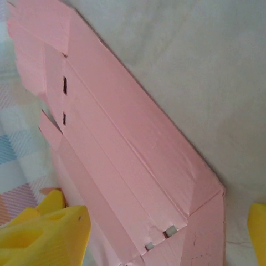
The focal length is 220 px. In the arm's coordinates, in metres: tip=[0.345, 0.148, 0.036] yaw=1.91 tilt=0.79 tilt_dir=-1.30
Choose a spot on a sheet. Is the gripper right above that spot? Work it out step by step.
Sheet: at (117, 149)
Where the gripper would land: (202, 189)
Error right in the picture ≈ -0.076 m
Error up in the picture ≈ -0.005 m (measured in the arm's xy plane; from this camera angle, the point appears above the landing spot)
Picture right, in the arm's axes = (cos(yaw), sin(yaw)) = (cos(1.91), sin(1.91)) = (-0.333, 0.943)
Picture up, in the arm's axes = (-sin(yaw), cos(yaw)) = (-0.943, -0.333)
Move = error right × picture right + error up × picture up = -0.076 × (-0.333, 0.943) + (-0.005) × (-0.943, -0.333) = (0.030, -0.070) m
Goal = tip + move = (0.345, 0.148) + (0.030, -0.070) = (0.375, 0.078) m
Length of the move = √(0.030² + (-0.070)²) = 0.076 m
Lined up (within 0.02 m)? 0.076 ≥ 0.02, so no
